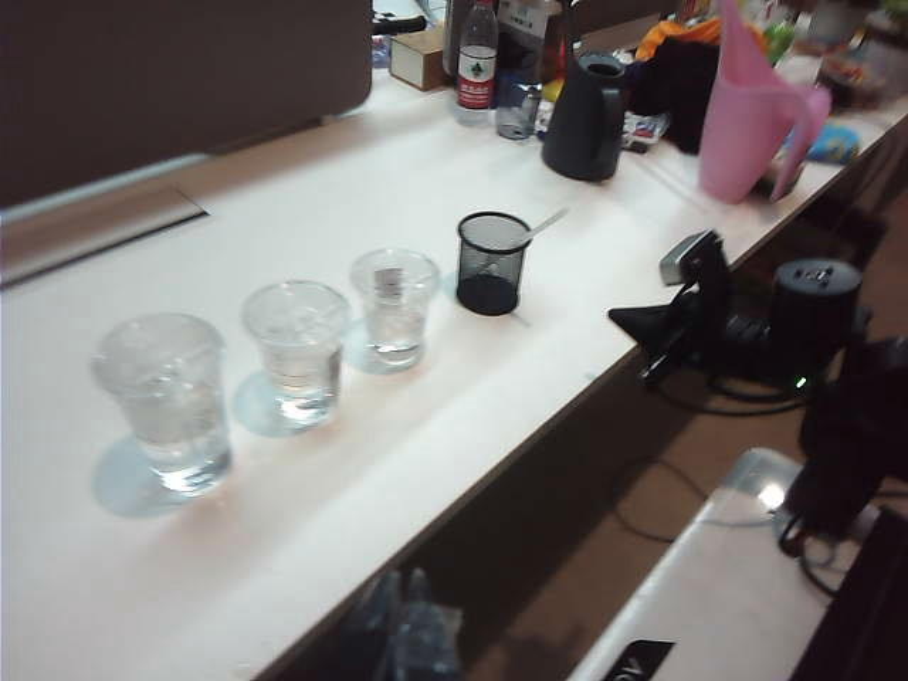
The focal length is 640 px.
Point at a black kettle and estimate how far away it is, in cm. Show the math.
Pixel: (586, 115)
Opposite edges: (555, 107), (622, 125)
Size in pixels = √((622 - 555)² + (125 - 107)²) = 69 px
Real size ≈ 11.4 cm
Depth = focal length · real size / size in pixels = 640 · 11.4 / 69 = 105.7 cm
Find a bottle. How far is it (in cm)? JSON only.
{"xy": [478, 60], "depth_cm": 114.0}
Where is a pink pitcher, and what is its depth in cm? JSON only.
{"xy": [746, 105], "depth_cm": 98.8}
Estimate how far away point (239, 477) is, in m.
0.60
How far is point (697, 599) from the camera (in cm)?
54.9
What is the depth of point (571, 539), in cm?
159.2
